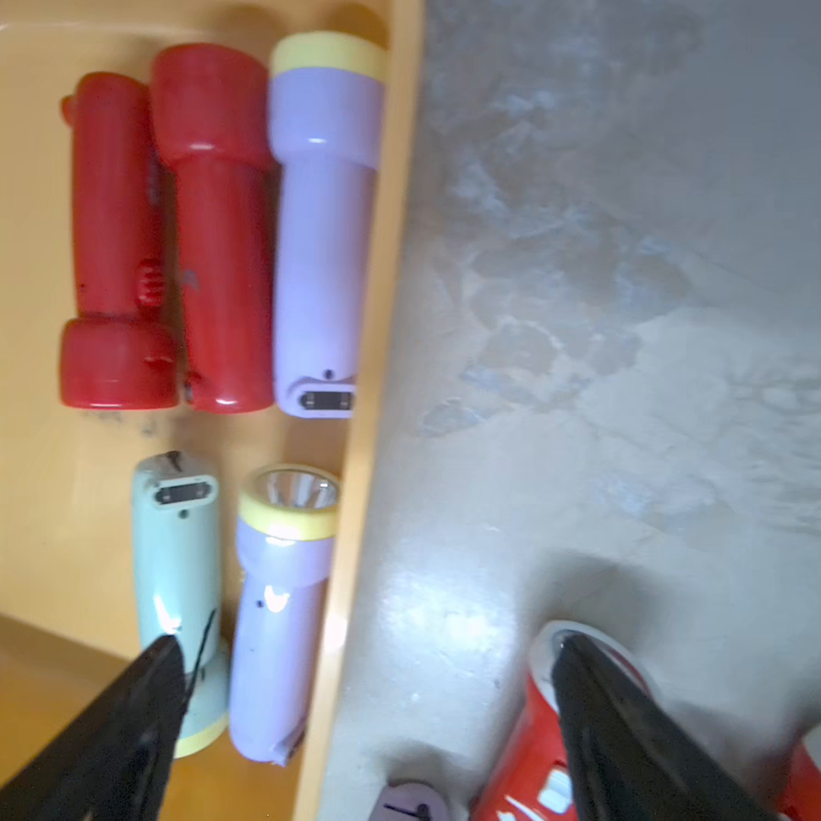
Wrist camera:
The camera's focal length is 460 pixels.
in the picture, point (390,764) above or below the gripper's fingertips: Below.
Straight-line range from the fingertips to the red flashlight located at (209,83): 177 mm.
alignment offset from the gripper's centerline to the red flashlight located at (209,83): 58 mm left; 110 mm up.
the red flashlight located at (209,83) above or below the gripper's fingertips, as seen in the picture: Above.
